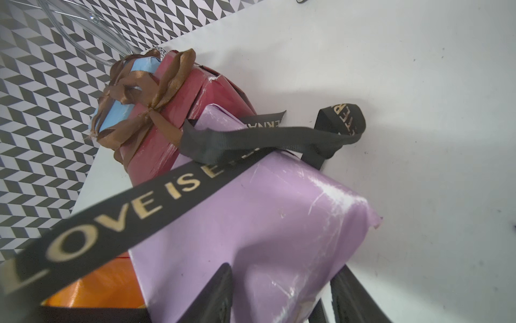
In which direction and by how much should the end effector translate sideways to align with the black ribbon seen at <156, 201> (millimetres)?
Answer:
left 51
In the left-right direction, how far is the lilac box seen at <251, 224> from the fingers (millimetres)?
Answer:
left 13
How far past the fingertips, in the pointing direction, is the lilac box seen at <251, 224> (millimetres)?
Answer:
8
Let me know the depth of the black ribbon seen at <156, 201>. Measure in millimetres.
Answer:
75
